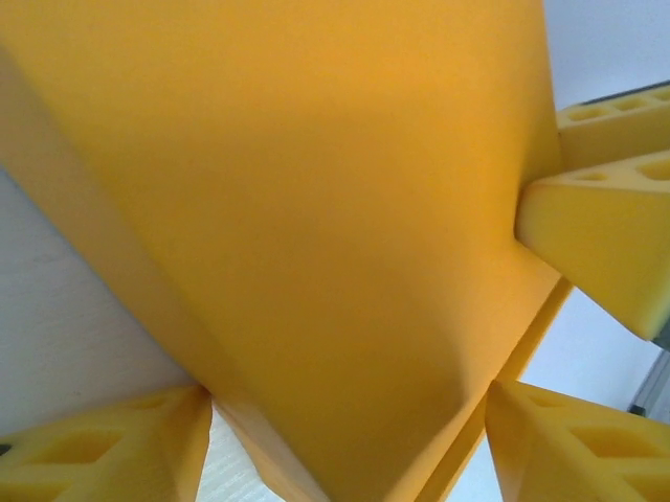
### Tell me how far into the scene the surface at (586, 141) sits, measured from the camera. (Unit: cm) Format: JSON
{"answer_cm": 11.5}

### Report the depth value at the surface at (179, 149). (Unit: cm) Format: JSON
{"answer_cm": 4.9}

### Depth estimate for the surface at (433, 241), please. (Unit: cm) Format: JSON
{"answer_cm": 8.1}

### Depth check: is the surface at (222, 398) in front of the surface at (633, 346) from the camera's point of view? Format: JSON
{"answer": true}

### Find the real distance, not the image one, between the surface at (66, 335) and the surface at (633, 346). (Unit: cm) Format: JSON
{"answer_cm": 47.5}

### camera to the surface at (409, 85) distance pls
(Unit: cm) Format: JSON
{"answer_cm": 7.1}

